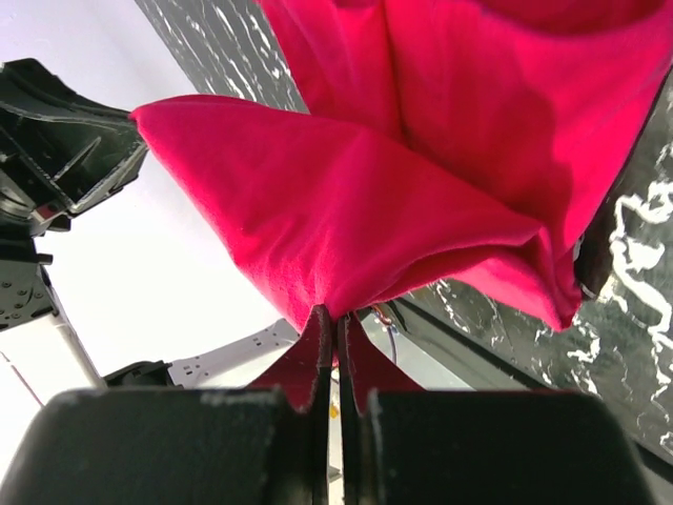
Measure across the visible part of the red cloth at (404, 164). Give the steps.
Physical span ≈ 21.4 cm
Opposite edges: (164, 164), (621, 164)
Span in pixels = 621 − 164 = 457 px
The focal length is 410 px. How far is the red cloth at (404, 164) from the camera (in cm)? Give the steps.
Depth = focal length × physical span / span in pixels = 410 × 21.4 / 457 = 19.2 cm
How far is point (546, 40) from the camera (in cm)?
14.2
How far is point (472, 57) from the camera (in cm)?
17.0
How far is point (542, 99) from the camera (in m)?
0.16
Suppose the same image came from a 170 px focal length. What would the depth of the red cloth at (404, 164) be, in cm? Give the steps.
Depth = focal length × physical span / span in pixels = 170 × 21.4 / 457 = 8.0 cm
